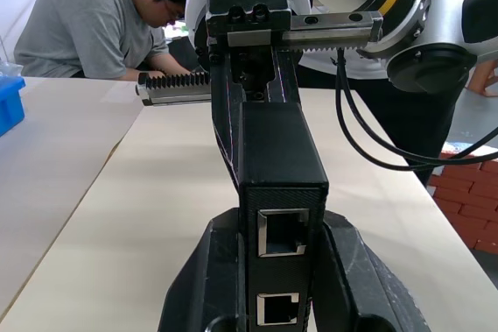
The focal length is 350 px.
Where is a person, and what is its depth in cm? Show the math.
Pixel: (96, 35)
Opposite edges: (20, 35), (164, 35)
Apparent size = 164 − 20 = 144 px
True size ≈ 43.2 cm
Distance from the camera = focal length × true size ÷ apparent size = 350 × 43.2 ÷ 144 = 105.0 cm
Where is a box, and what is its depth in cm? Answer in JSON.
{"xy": [283, 166], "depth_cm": 7.7}
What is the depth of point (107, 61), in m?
0.998
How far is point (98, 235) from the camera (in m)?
0.330
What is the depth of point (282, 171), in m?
0.076
